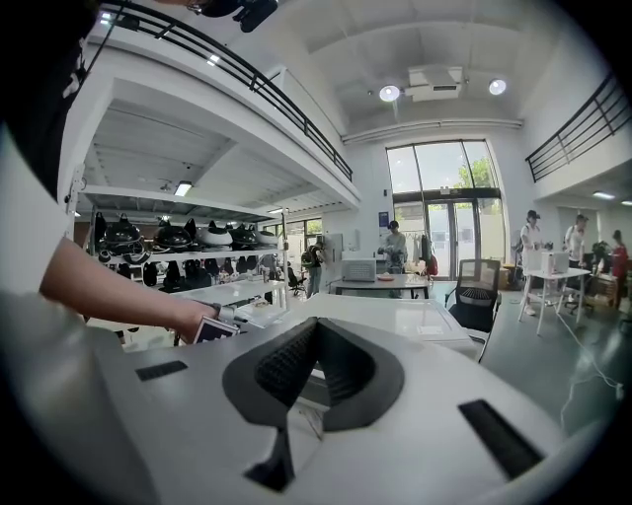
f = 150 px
- what is distance of the spot at pixel (204, 204) to the camera
Round it. Tell me briefly.
- 3 feet or so.
- For this image, determine the depth of the spot at pixel (334, 156). Round it. Tell me briefly.
- Looks like 12 feet.
- In three-dimensional space, how far apart are the spot at pixel (358, 120) and the spot at pixel (410, 124)? Round it. Tell me briefly.
- Estimated: 6 feet.
- How far is the spot at pixel (258, 192) to the spot at pixel (204, 204)? Round it. Tell me briefly.
- Around 10 feet, point to point.
- Depth estimate for the spot at pixel (358, 120), please. Round it. Tell me briefly.
- The spot at pixel (358, 120) sits about 14 feet away.
- Distance of the spot at pixel (334, 156) relative to the spot at pixel (205, 158)? Round it. Tell me briefly.
- approx 10 feet
- Distance of the spot at pixel (258, 192) from the lens? Round it. Tell me briefly.
- Roughly 12 feet from the viewpoint.
